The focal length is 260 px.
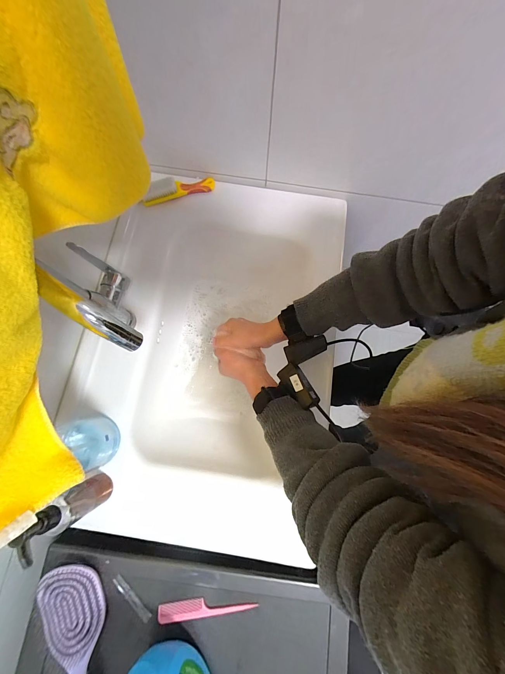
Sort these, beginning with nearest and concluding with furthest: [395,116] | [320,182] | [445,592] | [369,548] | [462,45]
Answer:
[445,592] → [369,548] → [462,45] → [395,116] → [320,182]

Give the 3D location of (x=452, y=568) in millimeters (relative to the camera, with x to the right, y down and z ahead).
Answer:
(118, 136, 152)

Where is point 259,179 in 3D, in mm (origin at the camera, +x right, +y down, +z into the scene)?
(15, -341, 559)

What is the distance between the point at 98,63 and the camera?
0.573 ft

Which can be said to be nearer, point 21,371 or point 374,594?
point 374,594

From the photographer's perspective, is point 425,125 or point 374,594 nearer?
point 374,594

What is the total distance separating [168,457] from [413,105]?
70.4 cm

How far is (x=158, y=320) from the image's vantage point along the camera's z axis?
0.574 meters

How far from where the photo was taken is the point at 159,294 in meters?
0.573

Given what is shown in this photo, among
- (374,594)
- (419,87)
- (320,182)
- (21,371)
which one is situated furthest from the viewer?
(320,182)

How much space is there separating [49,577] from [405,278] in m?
0.644

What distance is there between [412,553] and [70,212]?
0.406 metres

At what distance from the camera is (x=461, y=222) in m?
0.240

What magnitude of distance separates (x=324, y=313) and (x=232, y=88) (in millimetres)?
386

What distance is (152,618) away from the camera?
0.392 m

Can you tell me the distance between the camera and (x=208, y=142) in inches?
19.77

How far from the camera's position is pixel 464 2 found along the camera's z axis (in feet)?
0.937

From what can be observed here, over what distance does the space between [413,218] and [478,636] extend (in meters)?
0.668

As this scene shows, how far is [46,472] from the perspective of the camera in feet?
0.876

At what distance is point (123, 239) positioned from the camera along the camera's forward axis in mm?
523

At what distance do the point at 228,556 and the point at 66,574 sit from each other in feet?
0.790

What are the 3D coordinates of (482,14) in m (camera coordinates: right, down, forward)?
(0.264, -0.369, 0.295)

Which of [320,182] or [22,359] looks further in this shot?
[320,182]
